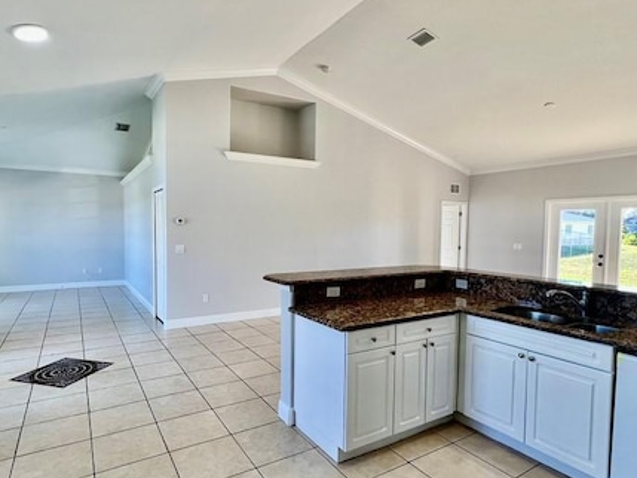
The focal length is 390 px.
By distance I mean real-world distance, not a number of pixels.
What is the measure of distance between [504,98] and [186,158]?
175 inches

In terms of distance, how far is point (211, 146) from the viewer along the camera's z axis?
5472mm

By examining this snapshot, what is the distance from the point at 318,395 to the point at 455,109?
5.15 metres

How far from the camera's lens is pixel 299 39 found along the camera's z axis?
4.65 metres

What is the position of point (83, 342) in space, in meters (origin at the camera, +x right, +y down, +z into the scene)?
(-2.93, 1.29, 4.62)

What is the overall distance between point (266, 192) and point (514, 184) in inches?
216

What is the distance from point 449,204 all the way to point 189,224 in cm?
581

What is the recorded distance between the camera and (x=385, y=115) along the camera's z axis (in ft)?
22.5

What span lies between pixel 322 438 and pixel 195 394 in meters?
1.33

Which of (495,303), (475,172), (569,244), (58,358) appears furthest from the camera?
(475,172)

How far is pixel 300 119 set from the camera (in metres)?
6.76

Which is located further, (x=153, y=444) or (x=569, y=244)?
(x=569, y=244)

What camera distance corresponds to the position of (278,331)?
5160 millimetres

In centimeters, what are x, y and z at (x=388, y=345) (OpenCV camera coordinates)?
(43, 67, 245)

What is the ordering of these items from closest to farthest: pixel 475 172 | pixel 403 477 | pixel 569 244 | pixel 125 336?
1. pixel 403 477
2. pixel 125 336
3. pixel 569 244
4. pixel 475 172

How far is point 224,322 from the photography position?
5608 millimetres

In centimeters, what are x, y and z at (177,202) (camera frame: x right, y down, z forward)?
(-196, -50, 524)

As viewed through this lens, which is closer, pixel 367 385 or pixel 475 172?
pixel 367 385

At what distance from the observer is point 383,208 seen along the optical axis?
7.47 metres

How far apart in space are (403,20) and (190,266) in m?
4.01

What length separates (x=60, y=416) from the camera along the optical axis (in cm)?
282

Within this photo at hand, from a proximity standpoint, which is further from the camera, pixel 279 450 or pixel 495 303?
pixel 495 303

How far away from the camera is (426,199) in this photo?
819cm
